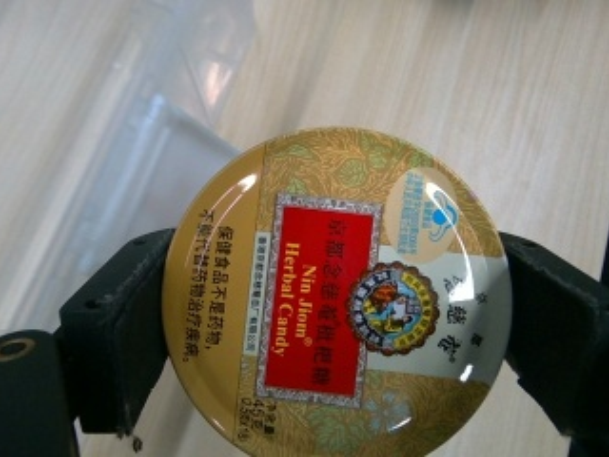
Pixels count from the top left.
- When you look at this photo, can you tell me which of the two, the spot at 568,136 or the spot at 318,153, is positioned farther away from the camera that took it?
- The spot at 568,136
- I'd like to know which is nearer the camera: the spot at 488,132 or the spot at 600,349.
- The spot at 600,349
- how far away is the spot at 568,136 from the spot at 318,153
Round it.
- 9 in
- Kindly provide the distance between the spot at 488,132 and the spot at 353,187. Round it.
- 8 in
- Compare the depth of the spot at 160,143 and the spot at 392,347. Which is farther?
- The spot at 160,143
